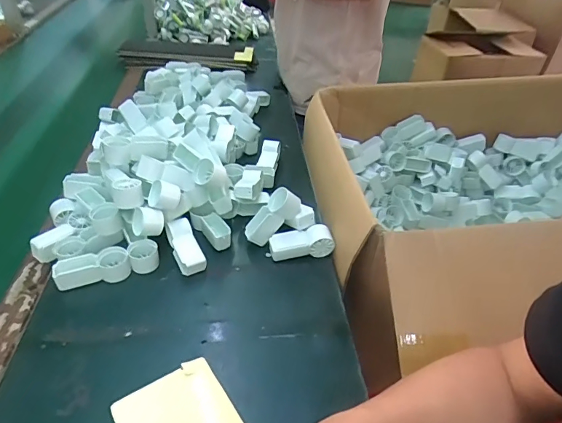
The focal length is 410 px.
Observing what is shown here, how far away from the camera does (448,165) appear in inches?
36.70

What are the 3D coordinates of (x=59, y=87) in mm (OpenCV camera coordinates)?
(-626, -350, 1150)

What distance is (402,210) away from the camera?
83.5cm

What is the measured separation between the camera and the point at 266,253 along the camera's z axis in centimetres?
61.0

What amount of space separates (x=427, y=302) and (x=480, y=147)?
620mm

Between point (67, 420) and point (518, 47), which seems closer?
point (67, 420)

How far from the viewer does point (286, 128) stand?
42.06 inches

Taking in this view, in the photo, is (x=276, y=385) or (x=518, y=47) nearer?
(x=276, y=385)

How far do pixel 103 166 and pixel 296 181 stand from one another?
1.228 ft

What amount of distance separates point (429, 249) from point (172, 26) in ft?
4.192

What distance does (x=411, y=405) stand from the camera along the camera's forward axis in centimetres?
33.1

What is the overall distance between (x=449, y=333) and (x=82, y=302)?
0.451 meters

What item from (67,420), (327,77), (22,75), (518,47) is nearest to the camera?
(67,420)

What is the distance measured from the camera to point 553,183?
34.99 inches

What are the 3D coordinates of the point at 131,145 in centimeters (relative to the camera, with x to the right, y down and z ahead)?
(-22.5, -9.9, 61.3)

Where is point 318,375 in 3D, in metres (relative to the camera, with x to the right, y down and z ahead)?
(0.042, 0.186, 0.464)

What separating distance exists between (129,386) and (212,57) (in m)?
0.996

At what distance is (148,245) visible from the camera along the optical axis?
576 mm

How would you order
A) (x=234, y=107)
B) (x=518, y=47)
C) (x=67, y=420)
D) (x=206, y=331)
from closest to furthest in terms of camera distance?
(x=67, y=420) < (x=206, y=331) < (x=234, y=107) < (x=518, y=47)

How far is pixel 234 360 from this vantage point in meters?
0.470

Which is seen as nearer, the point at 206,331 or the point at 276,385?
the point at 276,385

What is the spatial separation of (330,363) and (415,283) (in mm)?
136

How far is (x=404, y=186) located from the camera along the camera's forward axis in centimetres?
87.6
